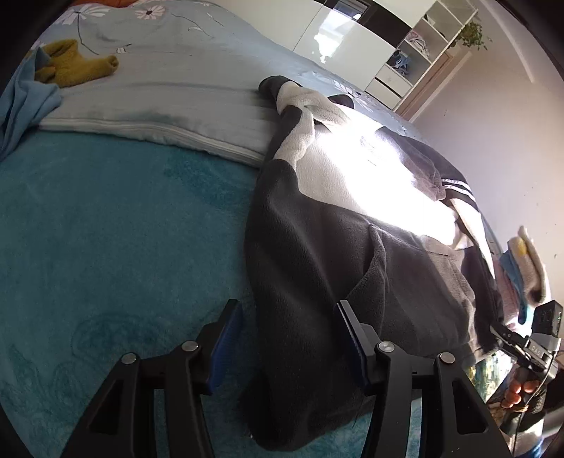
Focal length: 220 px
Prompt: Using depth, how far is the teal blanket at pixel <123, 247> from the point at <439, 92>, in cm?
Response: 402.7

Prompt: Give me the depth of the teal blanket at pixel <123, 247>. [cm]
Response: 10.3

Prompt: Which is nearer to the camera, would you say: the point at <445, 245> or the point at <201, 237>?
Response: point at <201, 237>

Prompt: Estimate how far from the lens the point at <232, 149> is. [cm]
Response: 17.2

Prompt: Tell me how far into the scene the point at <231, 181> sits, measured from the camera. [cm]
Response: 16.6

